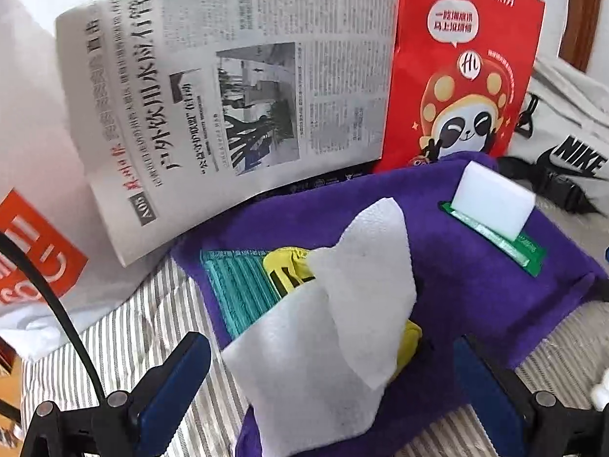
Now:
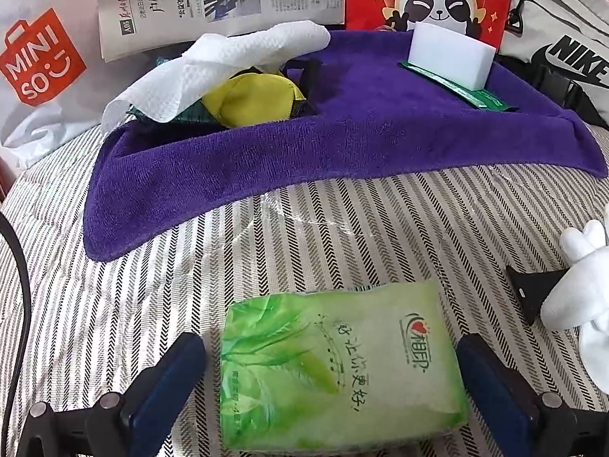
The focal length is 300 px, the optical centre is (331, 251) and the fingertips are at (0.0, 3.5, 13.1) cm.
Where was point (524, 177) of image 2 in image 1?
[563, 337]
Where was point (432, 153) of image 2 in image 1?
[510, 347]
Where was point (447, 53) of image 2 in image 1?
[495, 206]
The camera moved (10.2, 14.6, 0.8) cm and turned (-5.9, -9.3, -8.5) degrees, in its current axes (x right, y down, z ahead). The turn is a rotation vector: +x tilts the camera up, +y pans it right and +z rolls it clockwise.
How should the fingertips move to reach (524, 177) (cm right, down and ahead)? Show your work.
Same point in image 1: (563, 337)
Lens distortion: too large to triangulate
Depth ≈ 17.3 cm
Right of the camera ≈ 13.5 cm
Down from the camera ≈ -5.1 cm
Offset = (right, down, depth) - fingertips = (13.5, -5.1, 17.3) - (0.0, 3.5, 13.1) = (13.5, -8.6, 4.2) cm
Would closing now pinch that exact spot? no
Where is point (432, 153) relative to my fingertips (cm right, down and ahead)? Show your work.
Same point in image 1: (510, 347)
Lens distortion: too large to triangulate
Depth ≈ 16.4 cm
Right of the camera ≈ 6.0 cm
Down from the camera ≈ -5.8 cm
Offset = (right, down, depth) - fingertips = (6.0, -5.8, 16.4) - (0.0, 3.5, 13.1) = (6.0, -9.3, 3.3) cm
Would closing now pinch that exact spot? no
